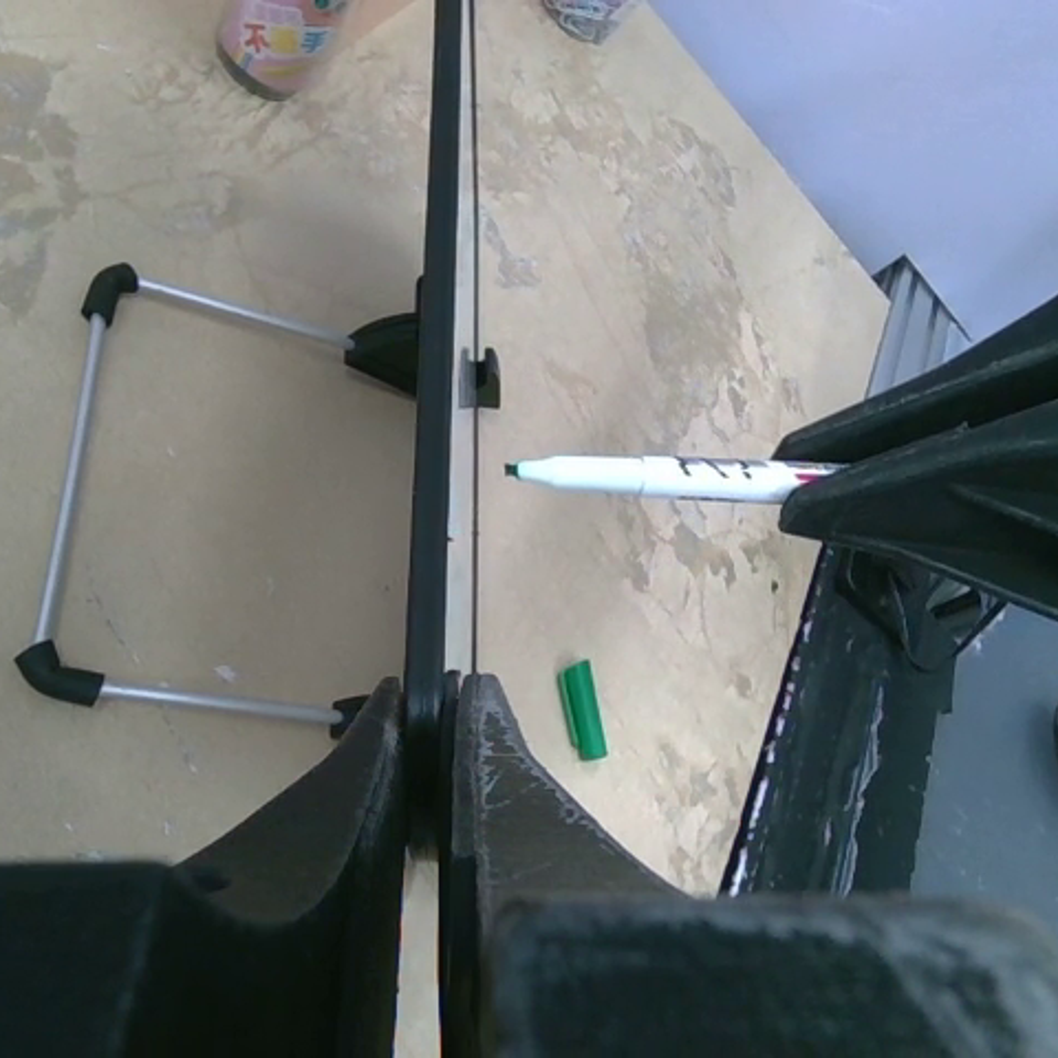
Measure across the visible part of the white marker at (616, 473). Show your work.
Physical size ≈ 7.0 cm
Endpoints: (505, 468), (805, 484)
Size in pixels = √((805 - 505)² + (484 - 468)²) = 300 px
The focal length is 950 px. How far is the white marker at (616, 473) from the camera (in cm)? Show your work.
Distance = focal length × physical size / size in pixels = 950 × 7.0 / 300 = 22.2 cm
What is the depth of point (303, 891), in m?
0.072
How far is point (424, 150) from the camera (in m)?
0.478
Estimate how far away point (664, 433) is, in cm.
51.6
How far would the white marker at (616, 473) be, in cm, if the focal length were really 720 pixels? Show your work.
Distance = focal length × physical size / size in pixels = 720 × 7.0 / 300 = 16.8 cm
